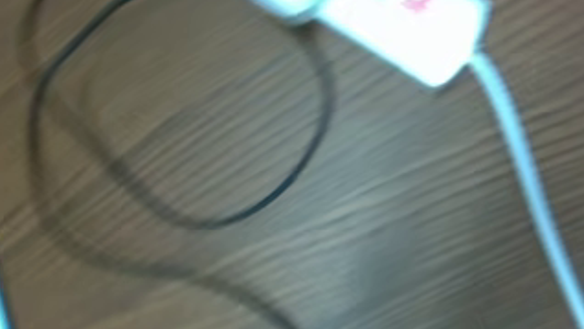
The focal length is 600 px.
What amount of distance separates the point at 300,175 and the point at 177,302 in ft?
0.454

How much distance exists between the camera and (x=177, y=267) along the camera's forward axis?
0.458 meters

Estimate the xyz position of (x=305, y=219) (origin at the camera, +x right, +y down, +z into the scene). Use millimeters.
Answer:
(9, 41, 442)

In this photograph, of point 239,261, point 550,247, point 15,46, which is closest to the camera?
point 550,247

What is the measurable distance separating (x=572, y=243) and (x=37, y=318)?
41.1 centimetres

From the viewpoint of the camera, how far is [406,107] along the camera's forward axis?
43.5 centimetres

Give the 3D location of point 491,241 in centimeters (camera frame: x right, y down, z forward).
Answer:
(13.5, 5.3, 41.7)

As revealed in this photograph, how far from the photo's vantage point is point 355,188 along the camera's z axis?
1.434ft

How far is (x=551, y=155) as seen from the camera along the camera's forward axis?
1.362ft

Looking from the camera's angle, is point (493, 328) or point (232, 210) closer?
point (493, 328)

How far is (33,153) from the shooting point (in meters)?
0.489

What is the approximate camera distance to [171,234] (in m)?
0.460

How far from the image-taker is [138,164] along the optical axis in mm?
471

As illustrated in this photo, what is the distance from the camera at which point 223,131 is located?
459 millimetres

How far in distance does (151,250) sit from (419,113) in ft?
0.748

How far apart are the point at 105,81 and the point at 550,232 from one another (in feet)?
1.148

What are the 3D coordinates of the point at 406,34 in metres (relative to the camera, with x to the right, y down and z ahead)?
(0.075, -0.086, 0.413)

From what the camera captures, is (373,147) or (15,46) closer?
(373,147)

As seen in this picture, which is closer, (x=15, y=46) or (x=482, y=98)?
(x=482, y=98)

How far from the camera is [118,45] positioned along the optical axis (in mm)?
482

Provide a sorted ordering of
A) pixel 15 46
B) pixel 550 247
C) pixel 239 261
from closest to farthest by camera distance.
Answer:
pixel 550 247 < pixel 239 261 < pixel 15 46
